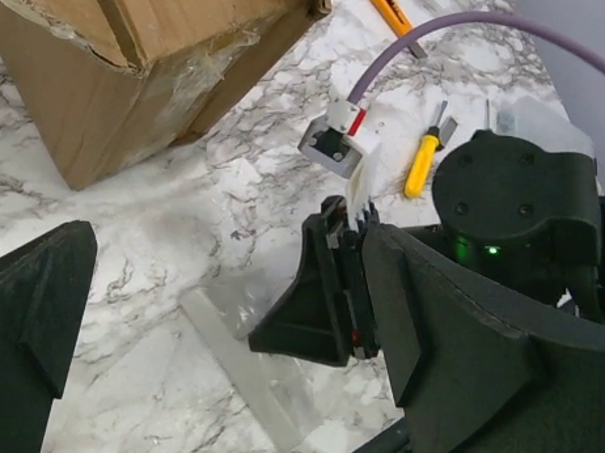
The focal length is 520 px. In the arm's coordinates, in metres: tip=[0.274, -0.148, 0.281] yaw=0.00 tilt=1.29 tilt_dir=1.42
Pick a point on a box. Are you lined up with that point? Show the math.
Box: pixel (123, 72)
Spot straight below the gripper: (78, 319)
Error right in the image ≈ -0.024 m (as if seen from straight overhead; perspective puts the point's pixel right of the landing spot)
Error up in the image ≈ 0.080 m
Image right, in the arm's axes = (cos(yaw), sin(yaw)) = (cos(0.00), sin(0.00)) = (1.000, 0.000)
Image up, in the arm's axes = (-sin(yaw), cos(yaw)) = (0.000, 1.000)
Move = error right × image right + error up × image up = -0.024 × (1.000, 0.000) + 0.080 × (0.000, 1.000) = (-0.024, 0.080) m
Target = tip + move = (0.274, -0.148) + (-0.024, 0.080) = (0.250, -0.068) m
Distance to move = √((-0.024)² + 0.080²) = 0.084 m
Lined up (within 0.02 m)? 0.084 ≥ 0.02, so no
